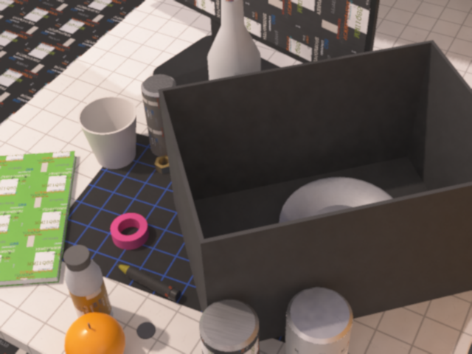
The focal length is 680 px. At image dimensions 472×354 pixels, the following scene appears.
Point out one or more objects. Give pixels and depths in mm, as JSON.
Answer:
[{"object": "nut", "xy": [162, 167], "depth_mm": 1064}, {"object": "marker", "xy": [151, 282], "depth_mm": 911}]

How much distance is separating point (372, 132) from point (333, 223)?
13.07 inches

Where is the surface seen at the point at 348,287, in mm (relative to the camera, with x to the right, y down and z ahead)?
(136, 135, 825)

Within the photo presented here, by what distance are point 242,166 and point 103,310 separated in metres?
0.292

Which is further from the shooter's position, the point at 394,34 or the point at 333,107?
the point at 394,34

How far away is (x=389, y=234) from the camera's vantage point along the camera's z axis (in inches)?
30.18

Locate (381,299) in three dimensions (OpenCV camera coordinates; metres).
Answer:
(0.185, 0.156, 0.864)

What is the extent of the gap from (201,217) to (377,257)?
0.998 ft

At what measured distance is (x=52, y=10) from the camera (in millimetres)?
2693

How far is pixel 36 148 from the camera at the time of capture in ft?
3.688

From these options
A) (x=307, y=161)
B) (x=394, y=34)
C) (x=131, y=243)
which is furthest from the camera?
(x=394, y=34)

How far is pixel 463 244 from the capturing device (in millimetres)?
820

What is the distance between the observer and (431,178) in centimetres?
100.7

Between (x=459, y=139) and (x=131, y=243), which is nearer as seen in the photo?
(x=459, y=139)

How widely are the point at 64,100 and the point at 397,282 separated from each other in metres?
0.677

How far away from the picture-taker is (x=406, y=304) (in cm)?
88.9

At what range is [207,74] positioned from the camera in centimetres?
123.1

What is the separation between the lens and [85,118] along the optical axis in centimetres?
106.2
